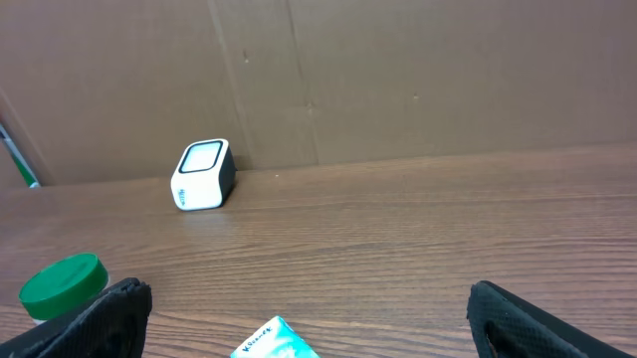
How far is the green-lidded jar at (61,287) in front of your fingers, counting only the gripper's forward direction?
15.1 cm
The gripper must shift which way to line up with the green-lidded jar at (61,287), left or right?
left
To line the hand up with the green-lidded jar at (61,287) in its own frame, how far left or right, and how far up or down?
left 23.5 cm, then down 14.3 cm
